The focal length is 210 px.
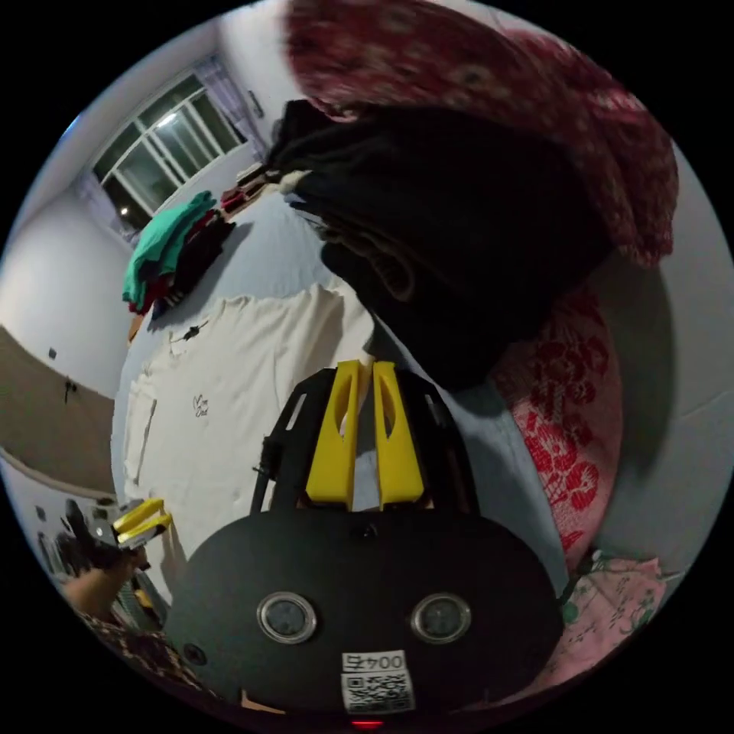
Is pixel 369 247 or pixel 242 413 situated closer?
pixel 369 247

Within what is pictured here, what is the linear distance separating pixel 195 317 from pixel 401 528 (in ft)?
1.92

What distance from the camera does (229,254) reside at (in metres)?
0.48

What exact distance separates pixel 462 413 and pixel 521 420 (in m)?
0.06

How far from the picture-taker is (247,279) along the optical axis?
1.279 feet

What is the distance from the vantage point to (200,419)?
0.28 metres

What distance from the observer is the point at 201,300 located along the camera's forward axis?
430mm

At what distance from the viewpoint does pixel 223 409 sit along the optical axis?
0.27m

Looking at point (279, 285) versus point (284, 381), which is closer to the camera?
point (284, 381)

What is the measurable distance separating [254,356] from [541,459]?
38.4cm

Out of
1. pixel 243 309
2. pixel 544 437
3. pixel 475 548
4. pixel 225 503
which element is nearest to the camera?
pixel 475 548

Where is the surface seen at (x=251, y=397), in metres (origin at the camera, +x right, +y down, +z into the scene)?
(-0.159, 0.032, 0.265)

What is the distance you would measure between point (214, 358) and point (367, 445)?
310 millimetres

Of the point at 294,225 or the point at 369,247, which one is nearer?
the point at 369,247

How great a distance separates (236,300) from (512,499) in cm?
50.8

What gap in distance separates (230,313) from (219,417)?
0.20 m

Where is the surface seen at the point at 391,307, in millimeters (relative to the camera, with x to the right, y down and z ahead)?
(24, -66, 207)

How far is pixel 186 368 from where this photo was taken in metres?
0.34

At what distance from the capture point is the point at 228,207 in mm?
1563

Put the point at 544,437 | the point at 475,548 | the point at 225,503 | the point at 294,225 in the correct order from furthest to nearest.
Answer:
1. the point at 294,225
2. the point at 225,503
3. the point at 544,437
4. the point at 475,548

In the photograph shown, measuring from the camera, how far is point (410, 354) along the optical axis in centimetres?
23.6

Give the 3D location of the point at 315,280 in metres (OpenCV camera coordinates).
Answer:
(-0.086, -0.151, 0.323)

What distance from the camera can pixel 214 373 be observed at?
308 mm
